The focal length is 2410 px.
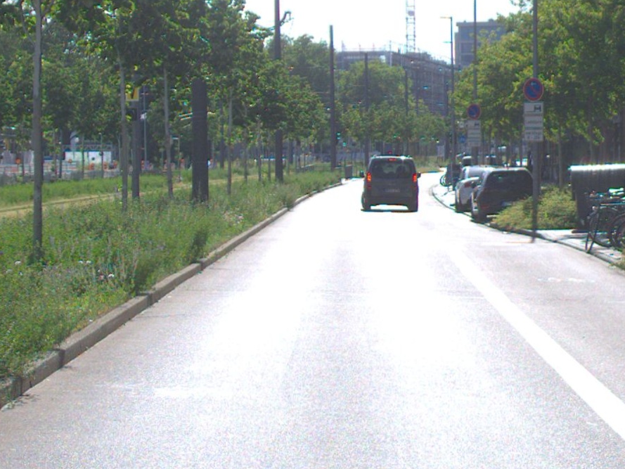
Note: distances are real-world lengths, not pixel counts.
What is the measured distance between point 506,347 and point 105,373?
4574mm

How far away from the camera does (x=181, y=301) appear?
86.5ft

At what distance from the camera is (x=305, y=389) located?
54.2 feet

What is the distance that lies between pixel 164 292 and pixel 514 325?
421 centimetres

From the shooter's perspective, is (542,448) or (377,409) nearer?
(542,448)

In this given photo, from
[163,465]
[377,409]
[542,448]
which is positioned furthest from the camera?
[377,409]

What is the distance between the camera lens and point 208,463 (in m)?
12.4

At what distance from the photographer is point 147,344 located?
20.5m

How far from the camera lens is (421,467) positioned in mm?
12392

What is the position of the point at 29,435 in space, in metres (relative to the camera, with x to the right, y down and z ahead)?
(-1.59, 1.12, 13.57)

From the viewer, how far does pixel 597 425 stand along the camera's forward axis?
1467 cm

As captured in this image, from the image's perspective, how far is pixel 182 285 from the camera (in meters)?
27.4

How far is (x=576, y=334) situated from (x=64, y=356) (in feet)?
26.1

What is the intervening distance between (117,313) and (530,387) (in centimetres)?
592

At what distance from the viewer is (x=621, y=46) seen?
56.5 meters

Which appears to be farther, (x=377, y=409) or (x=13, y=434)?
(x=377, y=409)

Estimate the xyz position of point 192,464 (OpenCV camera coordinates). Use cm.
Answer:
(-61, 117, 1236)

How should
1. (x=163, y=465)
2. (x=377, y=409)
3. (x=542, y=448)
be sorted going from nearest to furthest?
(x=163, y=465), (x=542, y=448), (x=377, y=409)

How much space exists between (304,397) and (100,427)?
2286 mm

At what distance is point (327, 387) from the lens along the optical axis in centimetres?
1675

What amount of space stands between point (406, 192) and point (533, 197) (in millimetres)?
14457

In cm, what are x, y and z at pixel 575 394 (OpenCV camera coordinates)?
(183, 110, 1674)

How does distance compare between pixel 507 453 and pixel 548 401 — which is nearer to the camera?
pixel 507 453
